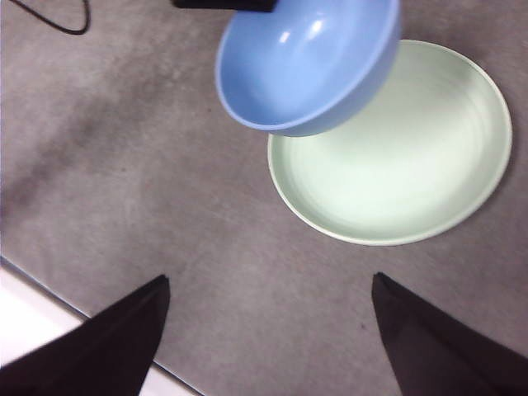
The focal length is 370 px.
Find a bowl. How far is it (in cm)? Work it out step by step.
Position in the image: (301, 61)
Endpoints: (215, 68), (390, 68)
Span in pixels = 390 − 215 = 175 px
Actual span ≈ 13.2 cm
Depth = focal length × actual span ÷ span in pixels = 370 × 13.2 ÷ 175 = 27.9 cm
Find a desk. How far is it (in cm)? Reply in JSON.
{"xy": [124, 165], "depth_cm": 43.7}
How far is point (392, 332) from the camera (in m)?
0.11
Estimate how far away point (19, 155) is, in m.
0.50
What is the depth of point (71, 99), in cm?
51.1
